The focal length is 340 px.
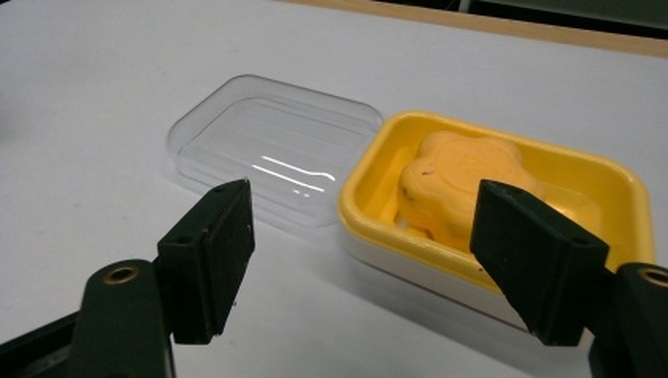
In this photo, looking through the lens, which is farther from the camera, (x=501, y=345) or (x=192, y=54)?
(x=192, y=54)

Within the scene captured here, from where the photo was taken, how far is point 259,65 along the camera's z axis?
0.314 meters

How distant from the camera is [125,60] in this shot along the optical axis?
1.080 feet

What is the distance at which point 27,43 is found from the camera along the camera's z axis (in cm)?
35.8

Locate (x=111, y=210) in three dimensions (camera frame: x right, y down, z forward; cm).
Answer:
(-13.7, 1.3, 20.9)

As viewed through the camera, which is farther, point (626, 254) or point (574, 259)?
point (626, 254)

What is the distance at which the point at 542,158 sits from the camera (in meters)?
0.180

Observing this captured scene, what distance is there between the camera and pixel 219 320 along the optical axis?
7.2cm

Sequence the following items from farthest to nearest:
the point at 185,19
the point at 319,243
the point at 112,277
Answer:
the point at 185,19
the point at 319,243
the point at 112,277

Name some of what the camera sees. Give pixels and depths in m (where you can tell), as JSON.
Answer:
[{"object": "clear plastic lid", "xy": [271, 155]}, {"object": "yellow tray", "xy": [582, 178], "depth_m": 0.176}]

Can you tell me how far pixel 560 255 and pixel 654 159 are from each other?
0.740ft

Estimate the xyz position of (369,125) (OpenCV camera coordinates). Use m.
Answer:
(0.026, -0.046, 0.250)

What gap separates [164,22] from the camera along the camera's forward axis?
38.2 cm

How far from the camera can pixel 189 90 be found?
0.292 m

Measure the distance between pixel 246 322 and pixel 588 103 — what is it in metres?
0.286

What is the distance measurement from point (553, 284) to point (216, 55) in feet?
1.108

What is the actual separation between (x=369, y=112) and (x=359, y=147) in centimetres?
3.9

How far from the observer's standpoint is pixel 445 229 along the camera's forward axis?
14.9 centimetres
